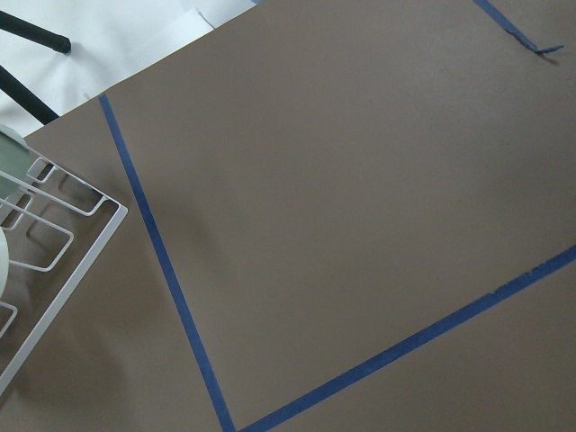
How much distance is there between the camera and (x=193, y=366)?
357 mm

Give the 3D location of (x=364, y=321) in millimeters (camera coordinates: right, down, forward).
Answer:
(62, 84, 341)

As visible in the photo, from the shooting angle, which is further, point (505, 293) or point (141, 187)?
point (141, 187)

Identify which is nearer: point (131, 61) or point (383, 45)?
point (383, 45)

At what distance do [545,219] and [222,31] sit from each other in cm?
38.4

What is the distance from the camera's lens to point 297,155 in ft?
1.334

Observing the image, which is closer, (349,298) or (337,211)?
(349,298)

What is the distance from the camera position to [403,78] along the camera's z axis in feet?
1.351

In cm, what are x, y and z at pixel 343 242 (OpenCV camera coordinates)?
(4.8, 2.1, 36.7)

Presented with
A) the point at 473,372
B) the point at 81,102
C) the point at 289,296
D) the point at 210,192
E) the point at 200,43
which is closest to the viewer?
the point at 473,372

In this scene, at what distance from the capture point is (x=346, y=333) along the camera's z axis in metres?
0.341

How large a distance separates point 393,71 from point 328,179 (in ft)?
0.432

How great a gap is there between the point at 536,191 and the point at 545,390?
15.6 centimetres

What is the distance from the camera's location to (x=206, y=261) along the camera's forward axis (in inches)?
15.25

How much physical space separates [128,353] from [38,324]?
0.093 meters

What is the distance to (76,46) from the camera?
674 millimetres

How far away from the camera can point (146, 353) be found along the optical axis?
0.369 m

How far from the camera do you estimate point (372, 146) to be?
39.4 cm

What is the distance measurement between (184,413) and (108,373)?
81 millimetres

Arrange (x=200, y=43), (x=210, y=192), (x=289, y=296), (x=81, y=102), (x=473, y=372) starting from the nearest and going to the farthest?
(x=473, y=372), (x=289, y=296), (x=210, y=192), (x=200, y=43), (x=81, y=102)

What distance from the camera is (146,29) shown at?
654mm

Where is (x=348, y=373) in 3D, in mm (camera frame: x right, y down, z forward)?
(47, 123, 330)

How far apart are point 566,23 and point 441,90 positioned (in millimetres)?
135
